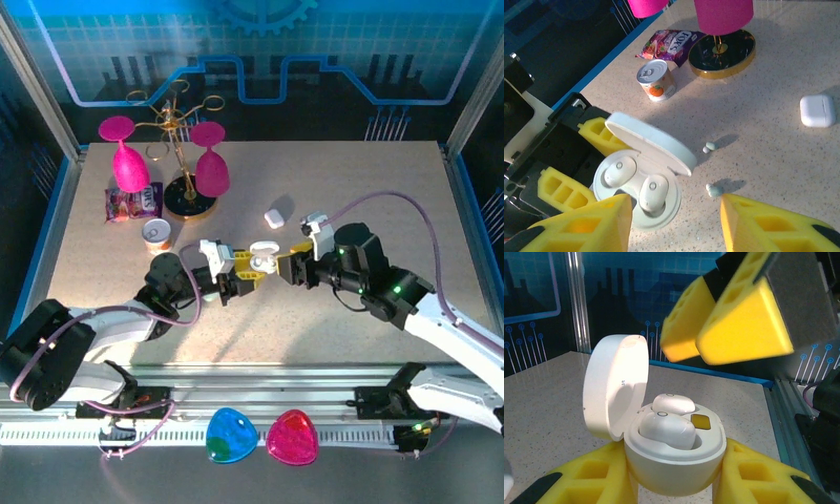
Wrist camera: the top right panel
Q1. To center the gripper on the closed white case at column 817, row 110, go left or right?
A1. right

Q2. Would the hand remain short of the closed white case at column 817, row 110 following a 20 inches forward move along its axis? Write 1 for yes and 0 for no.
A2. 0

